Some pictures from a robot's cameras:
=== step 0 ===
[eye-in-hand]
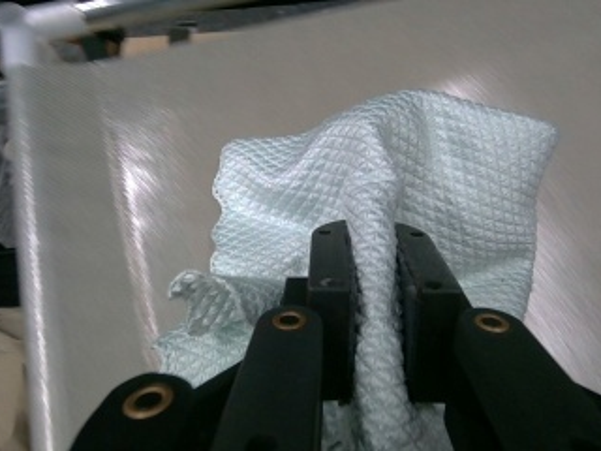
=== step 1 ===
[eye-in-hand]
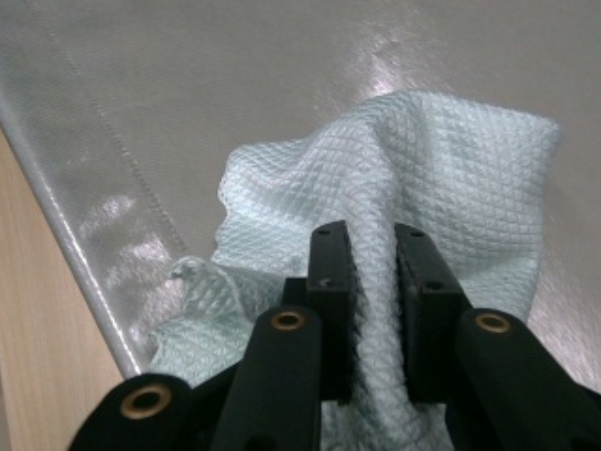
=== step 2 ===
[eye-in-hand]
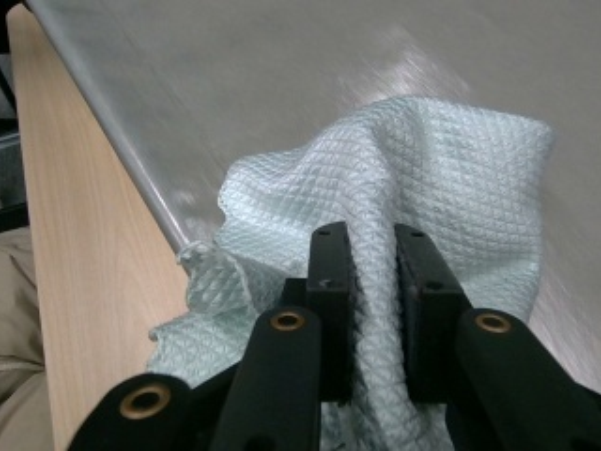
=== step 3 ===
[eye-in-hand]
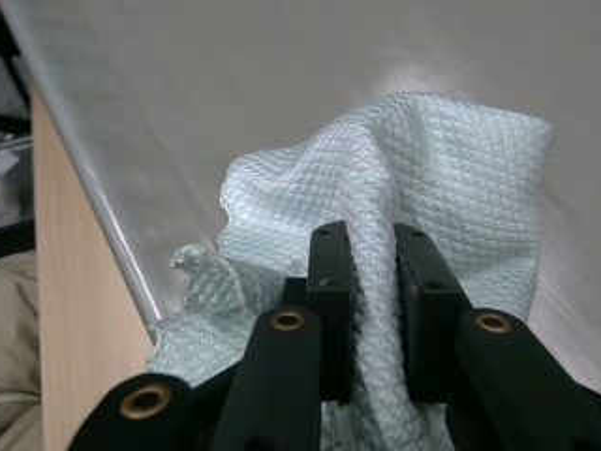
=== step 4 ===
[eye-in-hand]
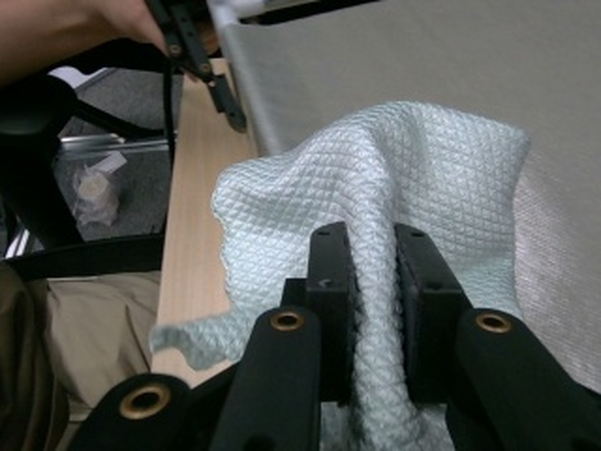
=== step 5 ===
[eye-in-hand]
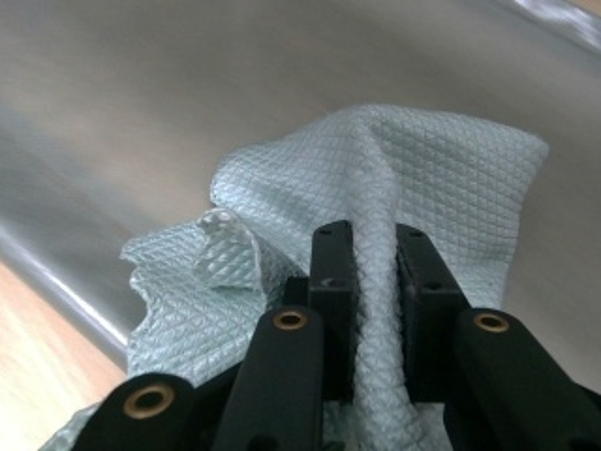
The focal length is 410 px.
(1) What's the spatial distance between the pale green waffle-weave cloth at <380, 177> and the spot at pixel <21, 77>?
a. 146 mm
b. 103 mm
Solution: a
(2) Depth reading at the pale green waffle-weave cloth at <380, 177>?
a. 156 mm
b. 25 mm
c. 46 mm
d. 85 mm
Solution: d
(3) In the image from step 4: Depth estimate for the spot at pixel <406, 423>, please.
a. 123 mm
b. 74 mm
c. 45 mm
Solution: b
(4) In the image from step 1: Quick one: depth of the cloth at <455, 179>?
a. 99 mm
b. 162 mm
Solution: b
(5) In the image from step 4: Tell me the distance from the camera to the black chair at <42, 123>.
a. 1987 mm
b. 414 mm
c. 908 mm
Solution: b
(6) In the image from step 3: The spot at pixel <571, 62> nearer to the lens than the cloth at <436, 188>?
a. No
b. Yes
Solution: a
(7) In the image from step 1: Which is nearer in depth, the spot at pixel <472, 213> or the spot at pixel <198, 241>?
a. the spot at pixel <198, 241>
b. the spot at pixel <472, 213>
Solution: b
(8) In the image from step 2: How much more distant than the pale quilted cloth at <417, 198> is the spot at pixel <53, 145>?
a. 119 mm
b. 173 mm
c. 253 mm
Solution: c
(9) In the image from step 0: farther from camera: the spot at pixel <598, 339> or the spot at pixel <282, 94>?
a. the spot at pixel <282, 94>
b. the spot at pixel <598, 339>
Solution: a
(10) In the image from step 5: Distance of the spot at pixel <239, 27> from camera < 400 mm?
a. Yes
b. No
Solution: a
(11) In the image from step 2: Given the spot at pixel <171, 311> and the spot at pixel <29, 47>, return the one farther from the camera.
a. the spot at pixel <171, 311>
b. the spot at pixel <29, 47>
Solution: b
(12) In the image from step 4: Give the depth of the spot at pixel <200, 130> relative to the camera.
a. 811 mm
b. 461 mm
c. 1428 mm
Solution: b
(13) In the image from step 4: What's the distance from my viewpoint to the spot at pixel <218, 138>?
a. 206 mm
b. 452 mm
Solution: b
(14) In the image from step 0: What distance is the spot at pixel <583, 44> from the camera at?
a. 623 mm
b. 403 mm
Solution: b
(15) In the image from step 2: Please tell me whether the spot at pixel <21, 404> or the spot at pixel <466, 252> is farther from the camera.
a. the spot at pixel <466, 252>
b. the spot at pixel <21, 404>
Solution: b
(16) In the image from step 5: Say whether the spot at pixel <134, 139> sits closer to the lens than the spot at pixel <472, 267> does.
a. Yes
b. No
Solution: b
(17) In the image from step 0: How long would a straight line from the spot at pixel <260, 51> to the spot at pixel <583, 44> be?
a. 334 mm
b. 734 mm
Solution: a
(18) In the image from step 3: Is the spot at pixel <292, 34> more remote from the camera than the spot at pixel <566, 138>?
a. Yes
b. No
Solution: a
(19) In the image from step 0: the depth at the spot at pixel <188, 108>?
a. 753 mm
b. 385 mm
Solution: b
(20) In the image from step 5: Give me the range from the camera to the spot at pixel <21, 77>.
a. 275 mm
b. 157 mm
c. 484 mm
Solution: b
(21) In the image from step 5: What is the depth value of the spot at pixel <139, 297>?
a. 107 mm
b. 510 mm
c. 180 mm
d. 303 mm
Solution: a
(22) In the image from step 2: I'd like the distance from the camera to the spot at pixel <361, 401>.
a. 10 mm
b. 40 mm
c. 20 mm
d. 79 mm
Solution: d
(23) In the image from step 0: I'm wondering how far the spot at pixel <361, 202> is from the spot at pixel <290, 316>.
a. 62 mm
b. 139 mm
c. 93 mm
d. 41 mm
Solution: d
